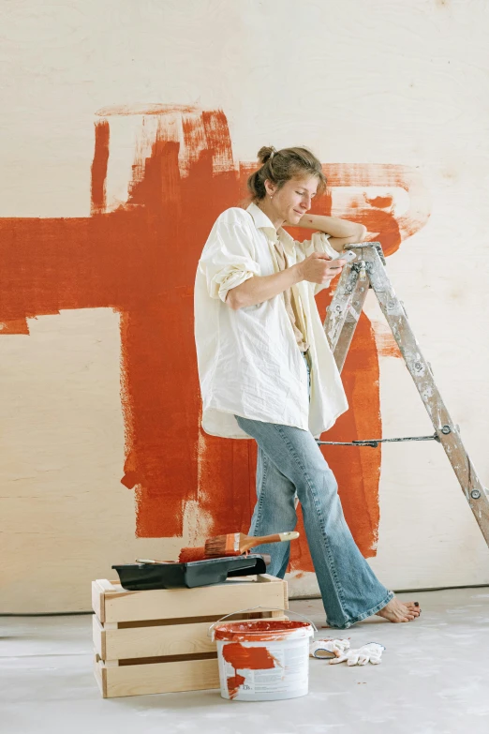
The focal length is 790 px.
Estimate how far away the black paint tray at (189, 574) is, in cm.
171.7
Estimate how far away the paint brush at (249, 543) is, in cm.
181.6
